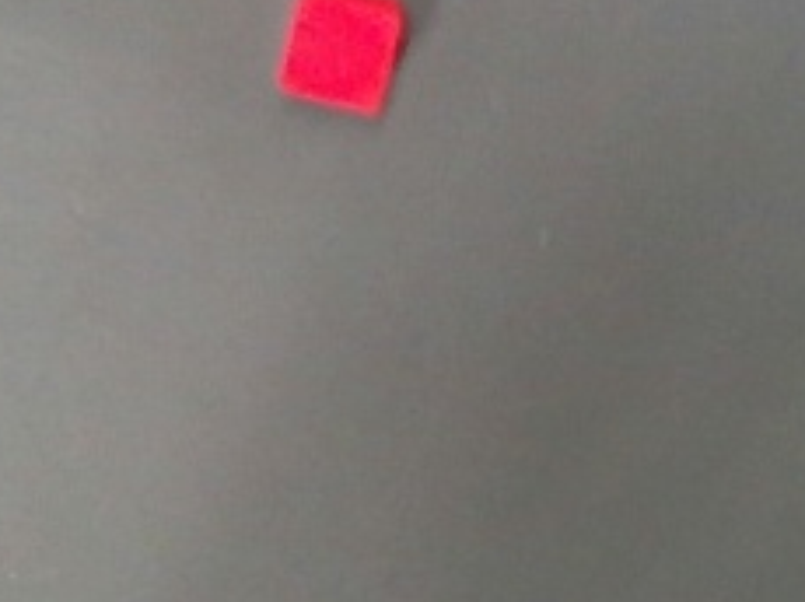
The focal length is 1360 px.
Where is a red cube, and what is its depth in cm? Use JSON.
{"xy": [344, 40], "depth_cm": 48.2}
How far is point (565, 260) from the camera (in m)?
0.523
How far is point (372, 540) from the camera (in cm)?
57.0
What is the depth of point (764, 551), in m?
0.569
